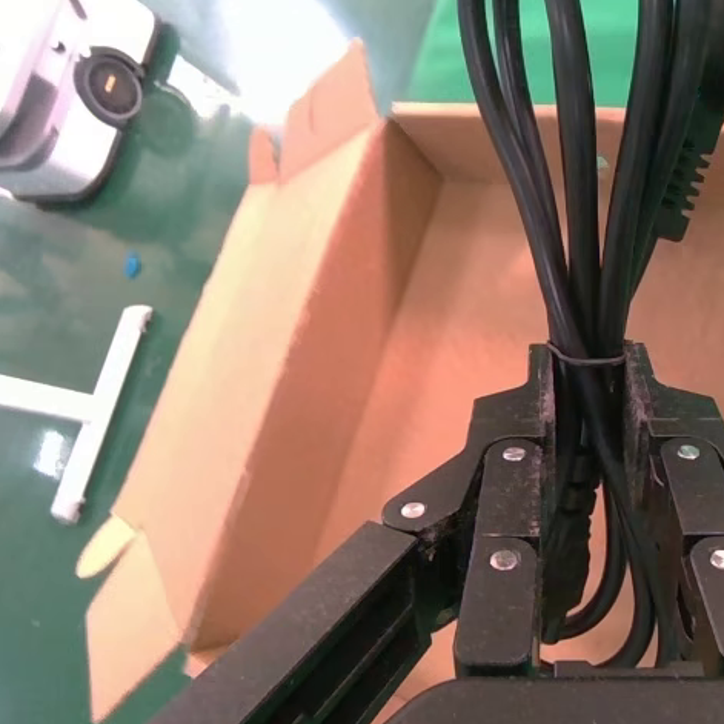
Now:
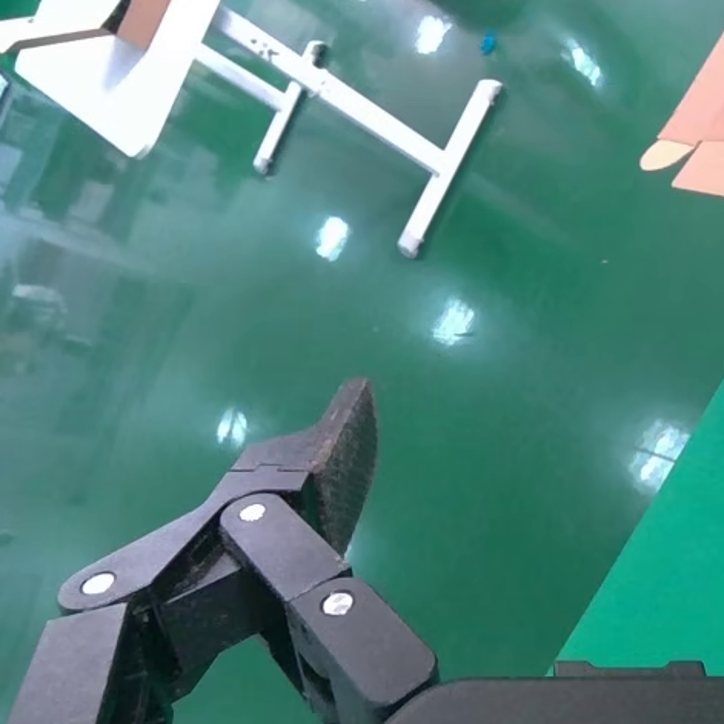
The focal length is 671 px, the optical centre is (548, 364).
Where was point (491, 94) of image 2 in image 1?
[141, 322]
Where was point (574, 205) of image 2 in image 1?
hidden
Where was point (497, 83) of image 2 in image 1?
[146, 309]
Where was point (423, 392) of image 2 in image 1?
hidden
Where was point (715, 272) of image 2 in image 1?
hidden
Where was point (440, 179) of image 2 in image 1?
[93, 426]
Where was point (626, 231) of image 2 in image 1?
hidden
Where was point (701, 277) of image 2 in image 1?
hidden
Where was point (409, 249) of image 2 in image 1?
[66, 516]
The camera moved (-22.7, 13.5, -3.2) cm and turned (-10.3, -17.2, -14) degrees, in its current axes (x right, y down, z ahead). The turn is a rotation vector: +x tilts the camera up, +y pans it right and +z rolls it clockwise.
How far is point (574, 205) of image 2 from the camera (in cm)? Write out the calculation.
In image 1: hidden, so can't triangulate
Estimated depth: about 150.8 cm
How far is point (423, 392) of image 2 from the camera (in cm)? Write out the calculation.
In image 1: hidden, so can't triangulate
Estimated depth: about 163.5 cm
